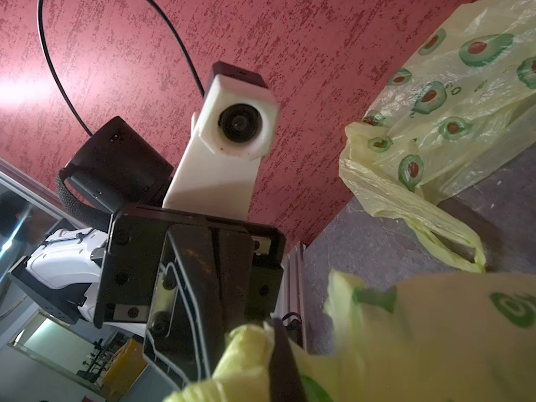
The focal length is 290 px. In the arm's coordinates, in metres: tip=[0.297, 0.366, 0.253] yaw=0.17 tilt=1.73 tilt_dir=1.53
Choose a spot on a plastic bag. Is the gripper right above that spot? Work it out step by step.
Plastic bag: pixel (517, 60)
Going straight down, the gripper lands: below the image
Gap right in the image ≈ 0.288 m
Gap up in the image ≈ 0.293 m
Image right, in the arm's axes = (cos(yaw), sin(yaw)) = (cos(0.17), sin(0.17)) = (0.986, 0.169)
Image up, in the arm's axes = (-sin(yaw), cos(yaw)) = (-0.169, 0.986)
Move = gap right × image right + gap up × image up = 0.288 × (0.986, 0.169) + 0.293 × (-0.169, 0.986) = (0.234, 0.338) m
Goal = tip + move = (0.297, 0.366) + (0.234, 0.338) = (0.531, 0.704) m
Distance to move = √(0.234² + 0.338²) = 0.411 m
Lined up (within 0.02 m)? 0.411 ≥ 0.02, so no
